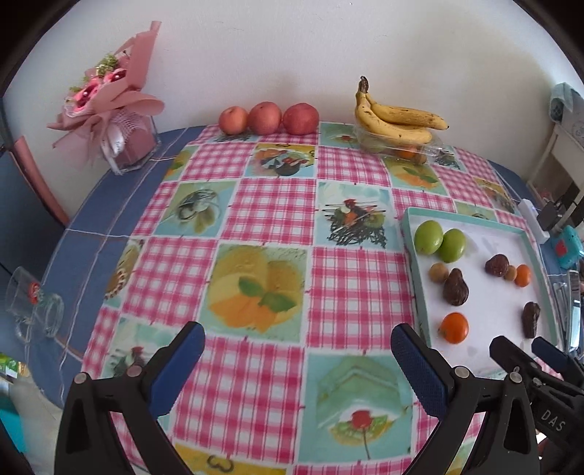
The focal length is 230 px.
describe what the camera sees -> A table with a pink checked, fruit-patterned tablecloth holds three red apples, bananas on a clear container and a green-rimmed tray of assorted fruit, with a wrapped bouquet at the back left and black gripper parts at the bottom corners.
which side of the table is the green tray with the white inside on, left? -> no, it's on the right side
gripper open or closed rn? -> open, jaws wide apart
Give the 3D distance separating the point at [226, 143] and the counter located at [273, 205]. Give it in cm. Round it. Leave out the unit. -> 21
